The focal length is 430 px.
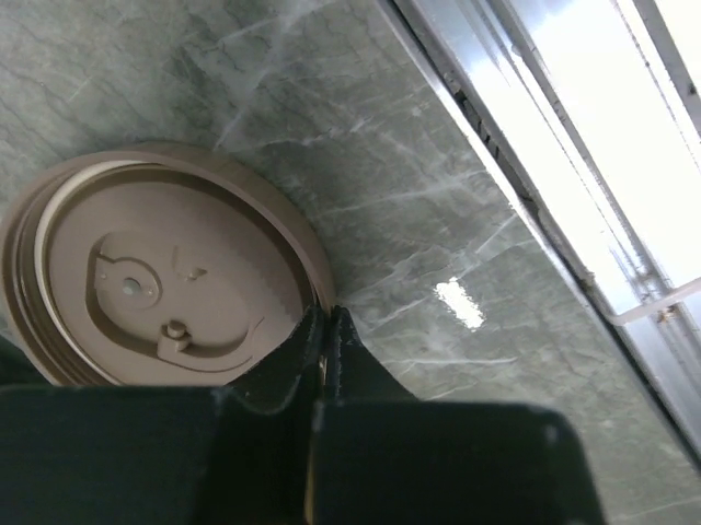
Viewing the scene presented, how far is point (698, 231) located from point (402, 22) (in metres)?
0.11

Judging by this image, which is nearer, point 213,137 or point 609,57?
point 609,57

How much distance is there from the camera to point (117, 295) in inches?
6.24

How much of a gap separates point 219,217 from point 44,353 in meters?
0.09

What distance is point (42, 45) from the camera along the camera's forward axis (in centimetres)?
13.3

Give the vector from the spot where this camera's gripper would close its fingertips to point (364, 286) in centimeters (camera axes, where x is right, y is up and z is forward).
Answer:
(1.1, 1.0, 0.6)

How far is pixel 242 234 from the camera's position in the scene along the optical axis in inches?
5.44

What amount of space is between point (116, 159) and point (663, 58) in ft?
0.51

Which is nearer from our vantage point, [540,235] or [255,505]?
[255,505]

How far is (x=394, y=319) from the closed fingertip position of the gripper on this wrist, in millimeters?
25

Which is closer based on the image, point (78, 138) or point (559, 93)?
point (559, 93)

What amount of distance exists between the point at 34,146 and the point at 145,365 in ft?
0.29

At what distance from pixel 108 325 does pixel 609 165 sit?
0.18 m

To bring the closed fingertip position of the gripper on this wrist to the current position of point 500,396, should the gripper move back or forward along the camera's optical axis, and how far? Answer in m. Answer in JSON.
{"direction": "forward", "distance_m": 0.019}

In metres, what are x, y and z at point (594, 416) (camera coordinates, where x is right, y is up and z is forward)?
(0.097, -0.060, 0.168)

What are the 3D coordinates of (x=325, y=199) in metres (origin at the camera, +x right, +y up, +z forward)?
(-0.008, 0.022, 0.143)

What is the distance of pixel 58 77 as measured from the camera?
0.14 m

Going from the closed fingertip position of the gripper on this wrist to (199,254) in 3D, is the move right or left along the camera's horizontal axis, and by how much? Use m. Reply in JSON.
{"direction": "left", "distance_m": 0.044}

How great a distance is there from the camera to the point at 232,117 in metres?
0.14

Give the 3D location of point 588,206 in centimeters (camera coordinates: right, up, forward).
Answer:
(7.5, 1.8, 13.3)

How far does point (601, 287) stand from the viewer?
14.4cm

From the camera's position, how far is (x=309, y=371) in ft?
0.29

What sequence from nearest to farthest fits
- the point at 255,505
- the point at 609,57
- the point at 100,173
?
the point at 255,505 → the point at 609,57 → the point at 100,173

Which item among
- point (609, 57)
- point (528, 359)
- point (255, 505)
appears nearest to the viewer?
point (255, 505)

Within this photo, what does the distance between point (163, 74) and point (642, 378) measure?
197 mm

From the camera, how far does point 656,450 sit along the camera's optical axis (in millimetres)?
171

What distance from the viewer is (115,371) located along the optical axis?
0.17 metres
